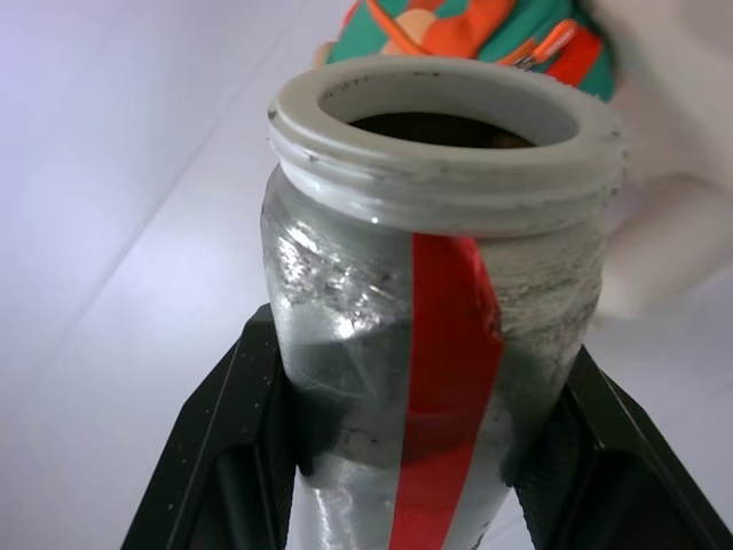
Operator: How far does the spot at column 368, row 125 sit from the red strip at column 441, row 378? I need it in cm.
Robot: About 3.9 centimetres
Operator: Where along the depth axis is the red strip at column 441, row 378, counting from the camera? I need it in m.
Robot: About 0.058 metres
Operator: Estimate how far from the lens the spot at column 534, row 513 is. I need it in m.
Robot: About 0.072 metres
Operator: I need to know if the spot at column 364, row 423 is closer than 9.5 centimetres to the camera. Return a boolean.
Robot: True
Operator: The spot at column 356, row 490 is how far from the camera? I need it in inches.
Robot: About 2.8 inches
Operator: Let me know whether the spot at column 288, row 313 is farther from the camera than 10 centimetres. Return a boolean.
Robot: False
